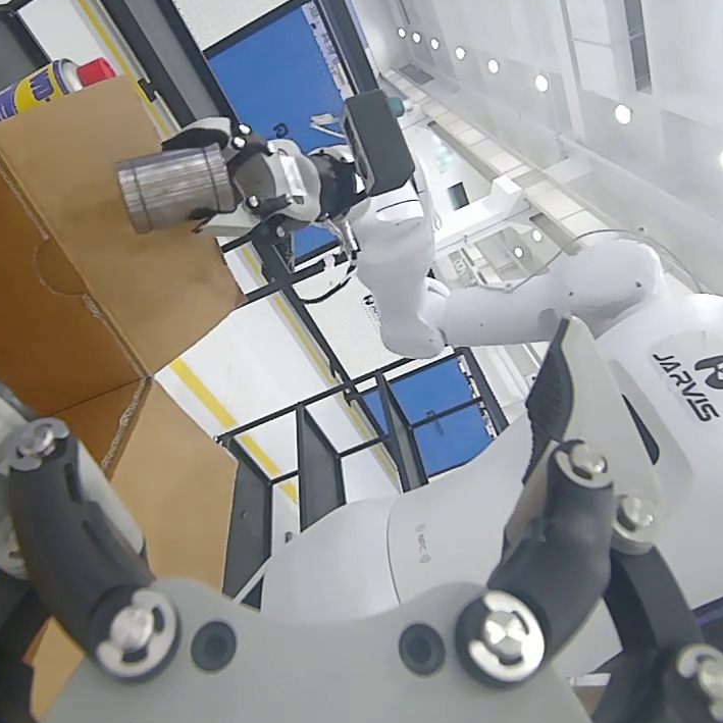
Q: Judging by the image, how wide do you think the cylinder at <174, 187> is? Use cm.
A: Approximately 5.5 cm.
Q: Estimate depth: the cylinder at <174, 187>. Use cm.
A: The depth is 37.2 cm.
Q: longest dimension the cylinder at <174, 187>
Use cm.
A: Approximately 7.9 cm.
